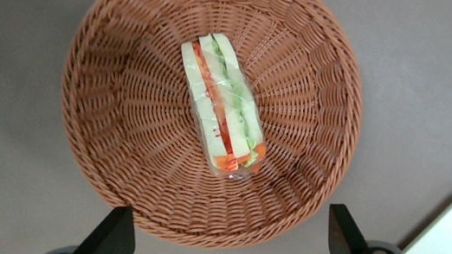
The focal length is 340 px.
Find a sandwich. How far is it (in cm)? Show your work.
Pixel: (223, 104)
Edges: (195, 112), (253, 97)
Apparent size = √((253 - 195)² + (112 - 97)²) = 60 px
True size ≈ 5.0 cm
Depth = focal length · true size / apparent size = 340 · 5.0 / 60 = 28.3 cm
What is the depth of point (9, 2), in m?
0.36
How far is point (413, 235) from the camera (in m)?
0.41
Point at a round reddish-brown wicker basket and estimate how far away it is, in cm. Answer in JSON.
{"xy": [127, 114], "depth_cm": 36.7}
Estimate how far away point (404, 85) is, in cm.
37.4
